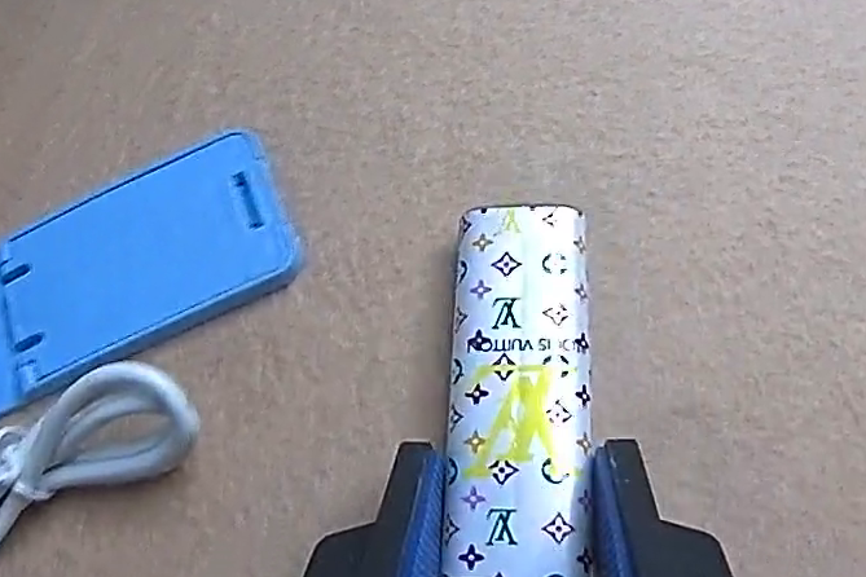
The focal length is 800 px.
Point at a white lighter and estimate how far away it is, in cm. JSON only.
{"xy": [514, 532], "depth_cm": 11.1}
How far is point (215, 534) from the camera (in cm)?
12.7
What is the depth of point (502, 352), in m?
0.127
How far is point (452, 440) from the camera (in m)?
0.123
